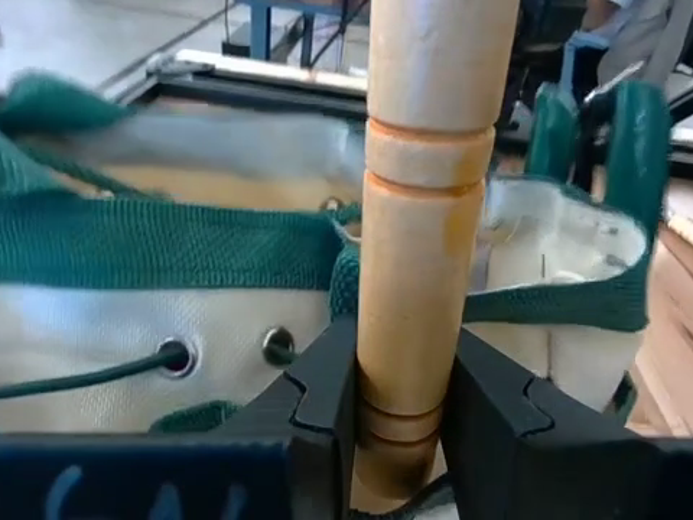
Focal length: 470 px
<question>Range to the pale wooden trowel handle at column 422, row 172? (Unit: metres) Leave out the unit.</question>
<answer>0.063</answer>
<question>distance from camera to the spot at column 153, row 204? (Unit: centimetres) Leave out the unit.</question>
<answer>10.0</answer>
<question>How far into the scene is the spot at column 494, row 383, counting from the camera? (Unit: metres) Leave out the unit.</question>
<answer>0.073</answer>
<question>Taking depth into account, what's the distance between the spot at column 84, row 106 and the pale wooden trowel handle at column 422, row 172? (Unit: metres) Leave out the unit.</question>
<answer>0.118</answer>
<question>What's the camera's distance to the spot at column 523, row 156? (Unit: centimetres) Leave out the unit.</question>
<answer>50.1</answer>
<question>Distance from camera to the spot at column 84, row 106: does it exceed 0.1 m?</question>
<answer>yes</answer>
